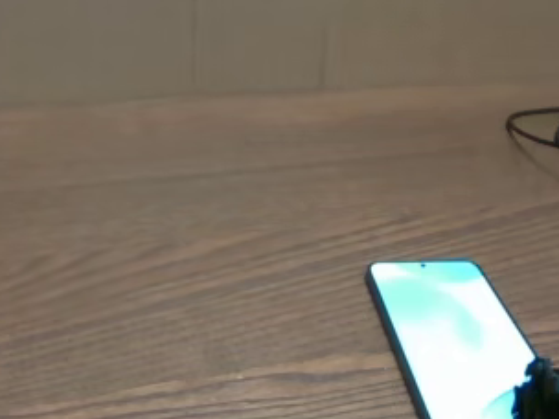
Prompt: which one closer to camera, the surface at (x=127, y=399) or the surface at (x=258, y=65)?
Response: the surface at (x=127, y=399)

Prompt: What distance separates the surface at (x=258, y=65) from the surface at (x=335, y=138)? No need to be exact.
Response: 5 inches

Prompt: Say the depth of the surface at (x=491, y=147). No need to be exact.
Response: 23 inches

Prompt: Depth to the surface at (x=335, y=138), please. No need to be exact.
Response: 22 inches

Prompt: So how far away from us is the surface at (x=125, y=309) in this picture? No need to be exact.
Response: 14 inches

Prompt: Is distance camera to the surface at (x=188, y=254) smaller than 12 inches?
Response: no

Prompt: Is it more than 7 inches from the camera to the surface at (x=398, y=315)?
Response: yes

